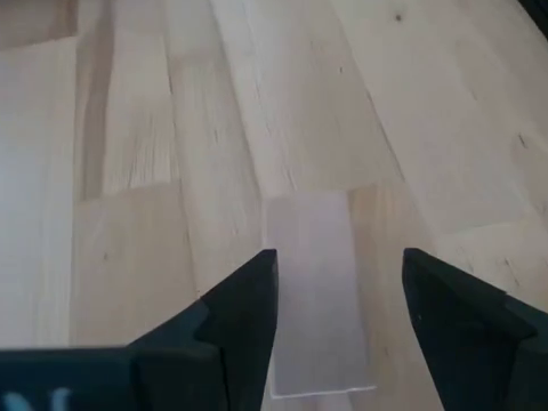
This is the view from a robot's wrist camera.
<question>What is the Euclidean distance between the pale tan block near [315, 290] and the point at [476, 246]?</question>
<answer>Estimated: 67 mm.</answer>
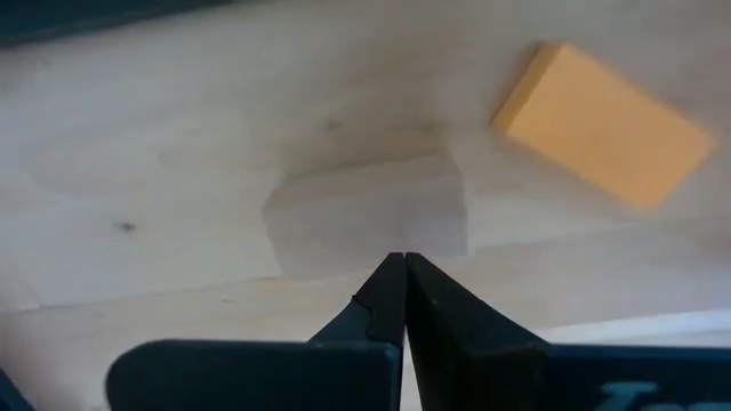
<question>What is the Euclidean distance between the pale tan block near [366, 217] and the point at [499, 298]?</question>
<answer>Estimated: 70 mm.</answer>
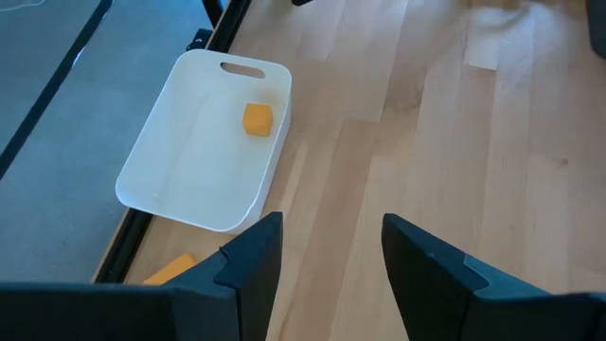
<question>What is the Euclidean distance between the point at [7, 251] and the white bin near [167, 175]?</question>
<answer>Estimated: 1411 mm.</answer>
